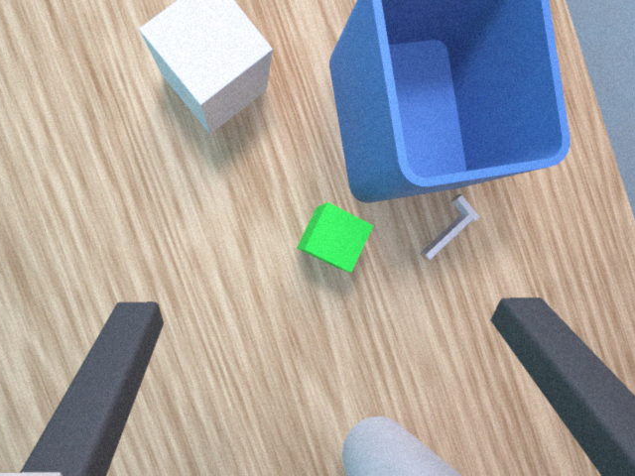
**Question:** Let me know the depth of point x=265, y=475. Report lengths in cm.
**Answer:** 24.9 centimetres.

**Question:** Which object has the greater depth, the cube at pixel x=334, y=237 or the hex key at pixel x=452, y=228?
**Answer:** The hex key.

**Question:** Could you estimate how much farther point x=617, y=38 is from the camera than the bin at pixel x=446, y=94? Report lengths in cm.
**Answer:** 31.1 centimetres.

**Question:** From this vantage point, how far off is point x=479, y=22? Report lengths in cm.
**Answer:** 24.4 centimetres.

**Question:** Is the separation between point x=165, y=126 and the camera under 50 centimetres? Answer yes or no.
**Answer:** Yes.

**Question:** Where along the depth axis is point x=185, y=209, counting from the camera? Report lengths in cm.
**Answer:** 23.6 centimetres.

